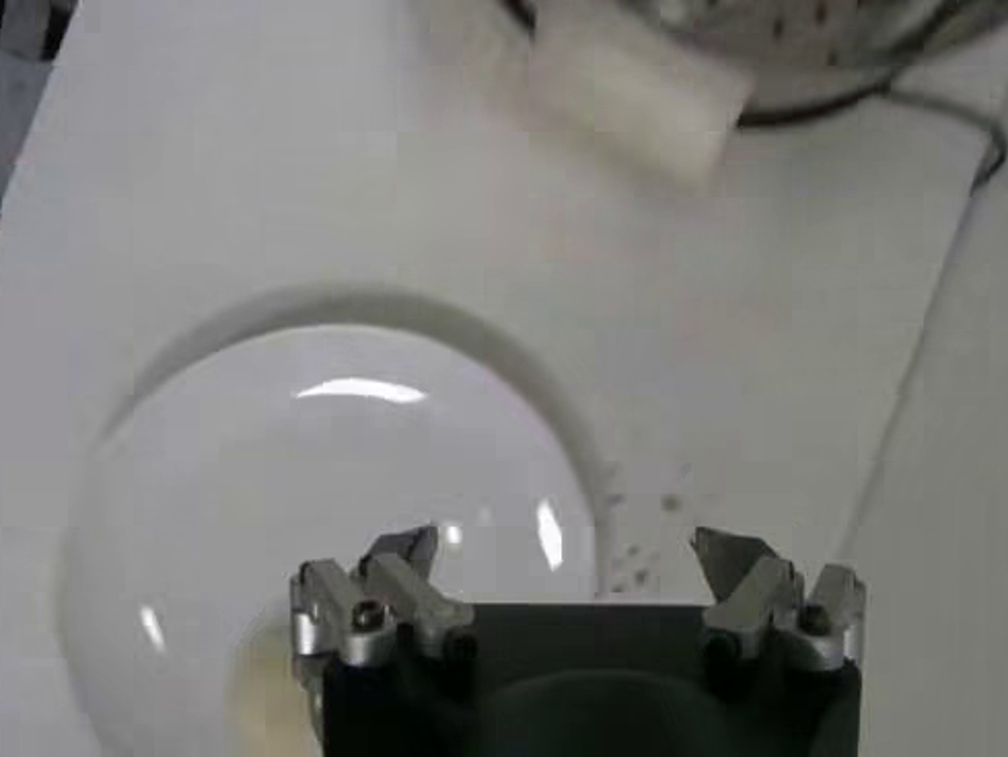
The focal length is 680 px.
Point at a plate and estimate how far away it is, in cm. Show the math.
Pixel: (334, 435)
Edges: (67, 657), (531, 405)
Apparent span = sqrt((531 - 67)**2 + (657 - 405)**2) = 528 px
Actual span ~ 30.6 cm
Depth = focal length * actual span / apparent span = 680 * 30.6 / 528 = 39.4 cm
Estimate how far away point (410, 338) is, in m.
0.406
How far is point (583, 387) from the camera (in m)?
0.460
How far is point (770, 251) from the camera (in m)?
0.483
